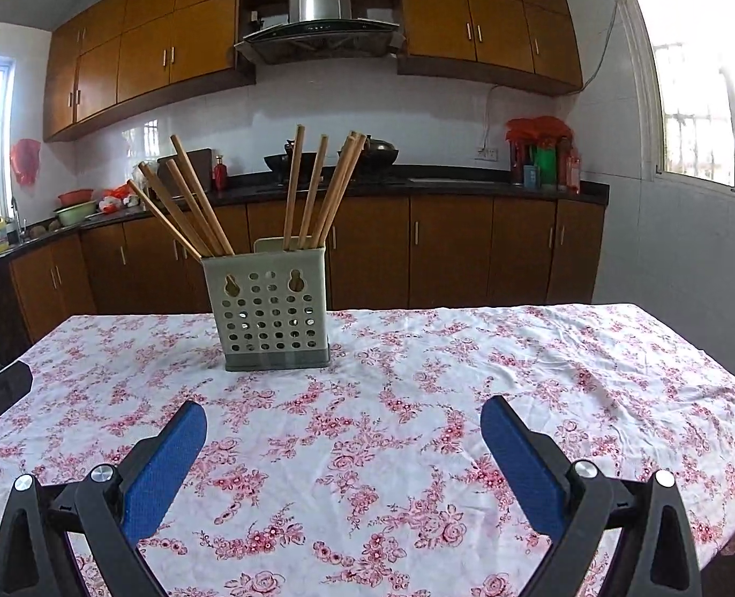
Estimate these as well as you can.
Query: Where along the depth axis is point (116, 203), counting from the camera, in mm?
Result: 1755 millimeters
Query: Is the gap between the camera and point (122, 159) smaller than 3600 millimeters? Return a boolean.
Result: true
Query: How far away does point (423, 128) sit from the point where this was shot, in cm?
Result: 188 centimeters
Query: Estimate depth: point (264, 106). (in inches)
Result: 70 inches
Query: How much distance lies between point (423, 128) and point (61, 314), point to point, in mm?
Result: 2463 millimeters
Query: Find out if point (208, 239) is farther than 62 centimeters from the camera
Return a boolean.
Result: false
